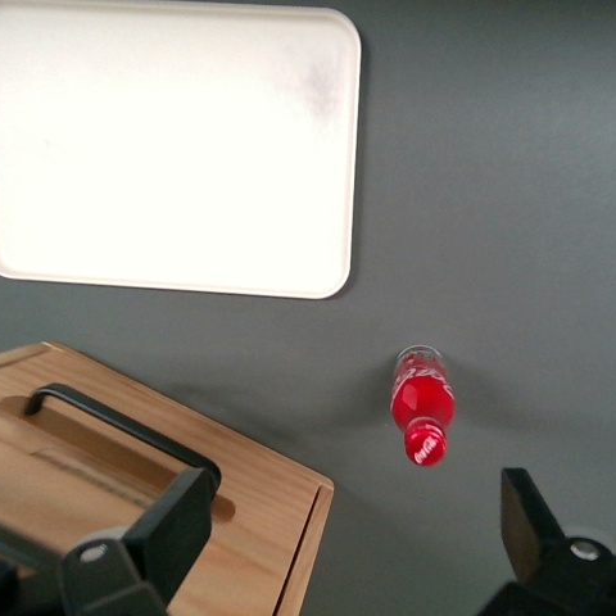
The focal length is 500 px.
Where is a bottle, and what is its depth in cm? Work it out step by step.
Pixel: (421, 392)
Edge pixels: (392, 405), (453, 405)
Apparent span = 453 − 392 = 61 px
Real span ≈ 4.7 cm
Distance from the camera = focal length × real span ÷ apparent span = 500 × 4.7 ÷ 61 = 38.5 cm
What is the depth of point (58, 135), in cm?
48.0
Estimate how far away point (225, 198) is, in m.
0.483
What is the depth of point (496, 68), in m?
0.462
